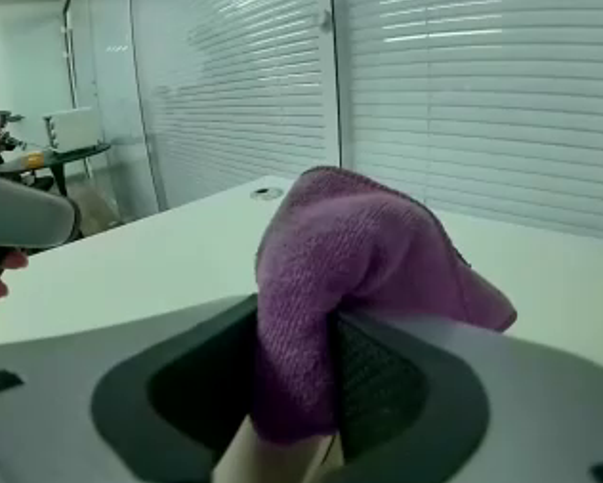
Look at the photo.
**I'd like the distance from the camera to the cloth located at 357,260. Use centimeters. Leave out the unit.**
10.4

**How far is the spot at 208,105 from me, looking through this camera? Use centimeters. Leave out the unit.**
77.3

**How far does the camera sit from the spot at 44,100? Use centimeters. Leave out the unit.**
263.2

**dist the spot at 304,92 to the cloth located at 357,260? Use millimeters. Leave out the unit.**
524

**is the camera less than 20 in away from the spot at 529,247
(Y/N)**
Y

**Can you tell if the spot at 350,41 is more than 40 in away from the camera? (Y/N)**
N

